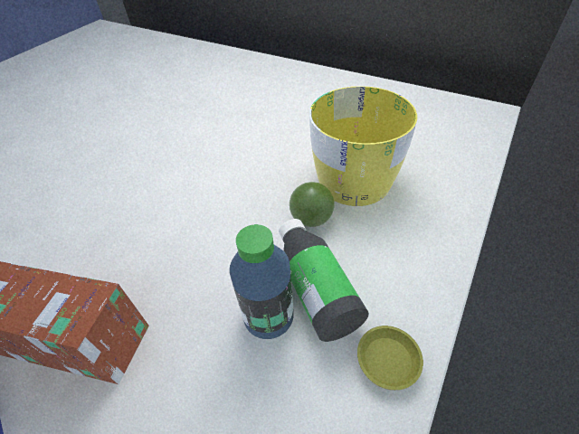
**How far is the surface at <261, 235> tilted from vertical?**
90 degrees.

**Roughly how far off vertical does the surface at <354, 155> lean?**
2 degrees.

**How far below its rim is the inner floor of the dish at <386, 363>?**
10 millimetres.

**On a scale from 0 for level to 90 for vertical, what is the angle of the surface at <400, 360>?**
0 degrees.

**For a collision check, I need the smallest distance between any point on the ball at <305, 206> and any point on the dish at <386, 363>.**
138 millimetres.

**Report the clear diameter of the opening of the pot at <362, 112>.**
124 millimetres.

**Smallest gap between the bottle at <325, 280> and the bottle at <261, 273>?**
6 millimetres.

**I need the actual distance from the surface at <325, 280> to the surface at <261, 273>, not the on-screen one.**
79 millimetres.

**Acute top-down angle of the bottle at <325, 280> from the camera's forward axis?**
19 degrees.

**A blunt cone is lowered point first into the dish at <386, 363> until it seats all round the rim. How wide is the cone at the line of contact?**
54 millimetres.

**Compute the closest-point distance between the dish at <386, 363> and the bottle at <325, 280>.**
8 millimetres.

